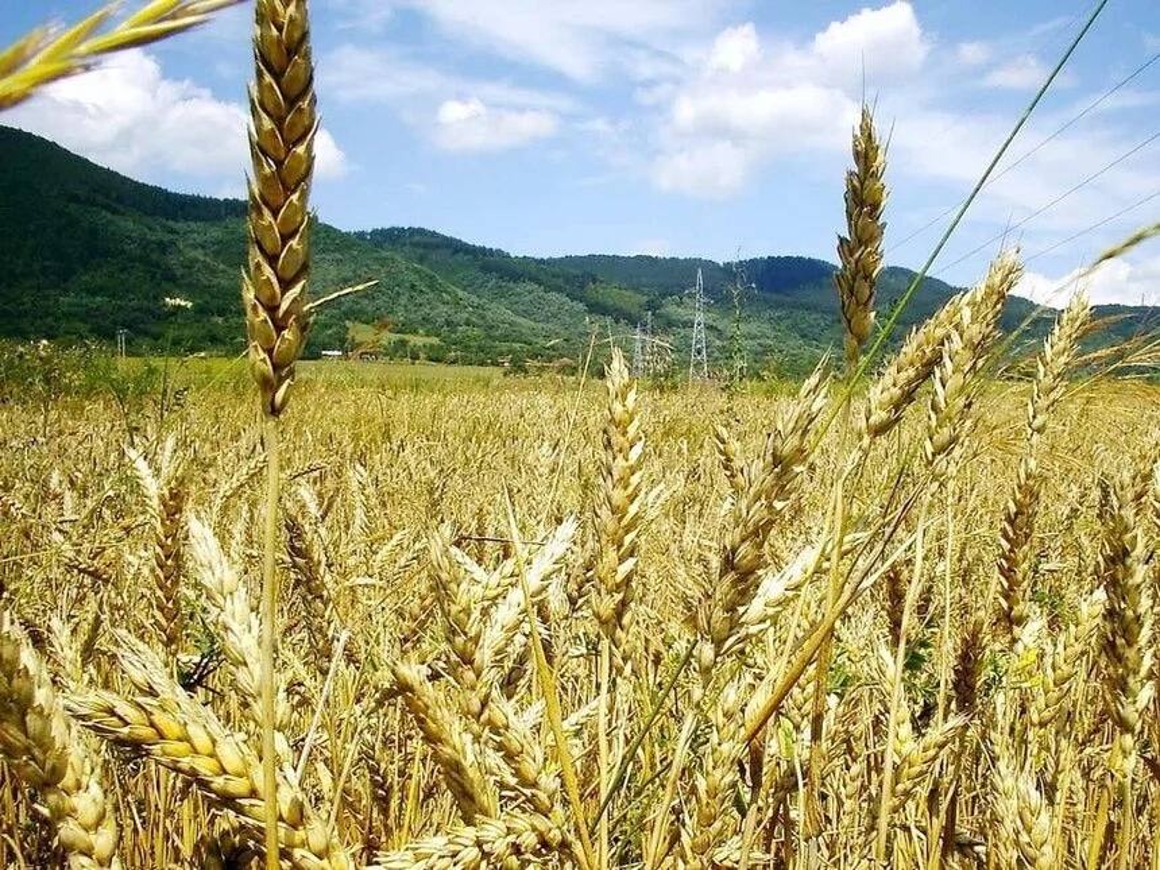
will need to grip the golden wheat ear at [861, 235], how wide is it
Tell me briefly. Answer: I'd say 14 millimetres.
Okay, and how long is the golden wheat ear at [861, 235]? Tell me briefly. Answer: I'd put the golden wheat ear at [861, 235] at 88 millimetres.
